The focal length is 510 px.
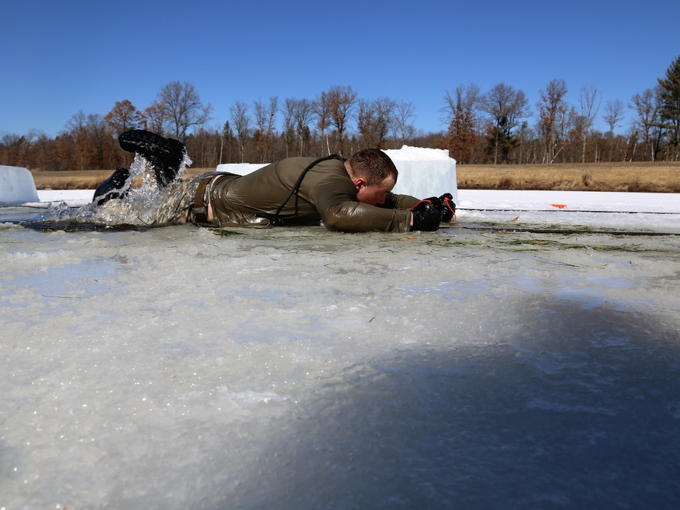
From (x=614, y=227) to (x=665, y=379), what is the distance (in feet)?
13.3

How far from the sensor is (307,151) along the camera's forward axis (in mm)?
69038

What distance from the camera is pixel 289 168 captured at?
13.6 feet

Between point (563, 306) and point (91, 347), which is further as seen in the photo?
point (563, 306)

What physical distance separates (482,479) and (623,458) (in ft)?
0.85

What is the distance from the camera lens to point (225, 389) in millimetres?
1092

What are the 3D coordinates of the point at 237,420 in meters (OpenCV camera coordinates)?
(-0.20, 0.32, 0.97)

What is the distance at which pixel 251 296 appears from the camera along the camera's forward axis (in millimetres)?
1906

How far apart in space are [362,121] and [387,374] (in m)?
60.9

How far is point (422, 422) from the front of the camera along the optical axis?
0.96 meters

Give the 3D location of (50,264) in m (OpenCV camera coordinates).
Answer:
(-1.48, 0.05, 2.58)

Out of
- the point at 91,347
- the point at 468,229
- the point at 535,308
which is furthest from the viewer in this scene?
the point at 468,229

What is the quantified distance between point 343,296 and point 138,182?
188 inches

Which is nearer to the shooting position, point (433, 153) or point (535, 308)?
point (535, 308)

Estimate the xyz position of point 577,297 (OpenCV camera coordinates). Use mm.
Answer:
(909, 161, 1937)

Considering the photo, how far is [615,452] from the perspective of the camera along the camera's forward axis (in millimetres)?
868

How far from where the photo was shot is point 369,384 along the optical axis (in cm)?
113

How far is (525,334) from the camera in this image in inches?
57.9

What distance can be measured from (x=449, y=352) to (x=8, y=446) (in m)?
0.98

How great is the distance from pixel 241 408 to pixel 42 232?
406 centimetres

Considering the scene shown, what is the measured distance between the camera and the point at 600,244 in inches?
138

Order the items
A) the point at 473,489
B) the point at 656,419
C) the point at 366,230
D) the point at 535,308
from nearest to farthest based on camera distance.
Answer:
the point at 473,489 → the point at 656,419 → the point at 535,308 → the point at 366,230

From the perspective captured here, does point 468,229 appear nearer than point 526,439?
No
